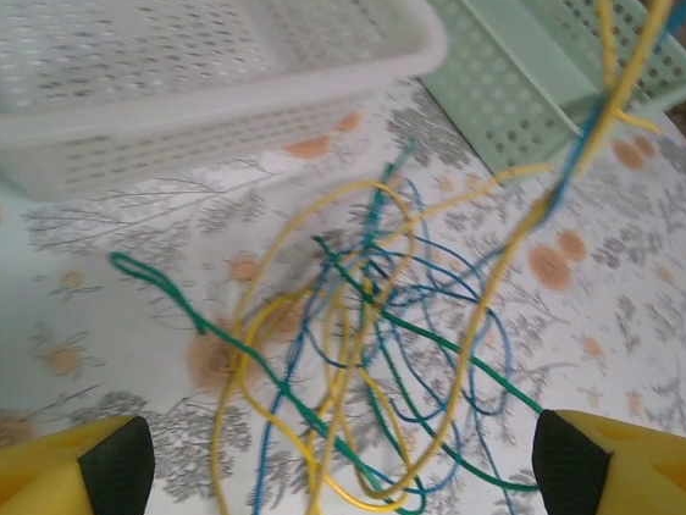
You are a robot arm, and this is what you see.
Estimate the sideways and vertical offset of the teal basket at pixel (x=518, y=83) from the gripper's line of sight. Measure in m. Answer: 0.130 m to the right, 0.038 m up
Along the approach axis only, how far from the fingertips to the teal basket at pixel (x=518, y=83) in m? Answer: 0.294 m
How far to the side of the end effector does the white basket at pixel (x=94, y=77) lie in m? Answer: 0.152 m to the left
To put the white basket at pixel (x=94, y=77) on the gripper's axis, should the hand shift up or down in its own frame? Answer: up
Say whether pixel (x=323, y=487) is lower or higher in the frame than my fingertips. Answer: lower
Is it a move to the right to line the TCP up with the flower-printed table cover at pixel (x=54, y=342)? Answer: no
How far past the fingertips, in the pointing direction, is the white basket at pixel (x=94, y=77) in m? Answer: 0.246 m
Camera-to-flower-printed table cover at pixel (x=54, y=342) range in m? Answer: 0.226 m
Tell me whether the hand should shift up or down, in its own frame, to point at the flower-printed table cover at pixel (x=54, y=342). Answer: down
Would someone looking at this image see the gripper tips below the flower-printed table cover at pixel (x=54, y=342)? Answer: yes
